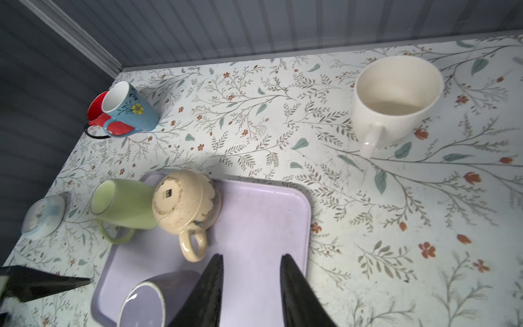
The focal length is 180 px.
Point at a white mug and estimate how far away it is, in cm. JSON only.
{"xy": [396, 96], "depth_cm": 26.0}
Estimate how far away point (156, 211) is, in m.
0.272
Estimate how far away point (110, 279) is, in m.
0.359
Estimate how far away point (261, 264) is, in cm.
27.6
